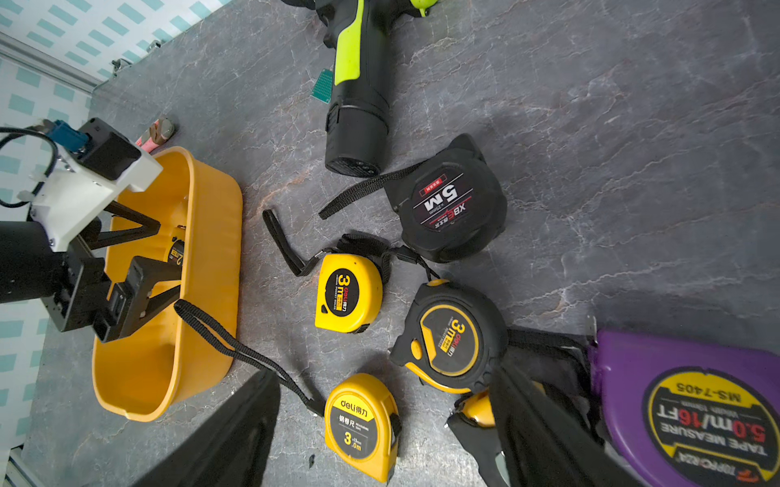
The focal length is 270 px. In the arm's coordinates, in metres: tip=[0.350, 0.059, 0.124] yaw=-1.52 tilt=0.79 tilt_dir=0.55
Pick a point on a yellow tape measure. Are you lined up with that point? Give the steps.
Yellow tape measure: at (350, 281)
Spot straight below the gripper: (444, 352)
Error right in the picture ≈ -0.074 m
Error up in the picture ≈ 0.043 m
Picture right, in the arm's axes = (cos(yaw), sin(yaw)) = (cos(-1.52), sin(-1.52)) = (0.051, -0.999)
Picture up, in the arm's axes = (-sin(yaw), cos(yaw)) = (0.999, 0.051)
Move = error right * picture right + error up * picture up = -0.074 * (0.051, -0.999) + 0.043 * (0.999, 0.051) = (0.039, 0.076) m
New position = tip + move = (0.350, 0.059) + (0.039, 0.076) = (0.389, 0.135) m
Distance to move = sqrt(0.039^2 + 0.076^2) = 0.085 m
Lined up (within 0.02 m)? 0.085 >= 0.02, so no
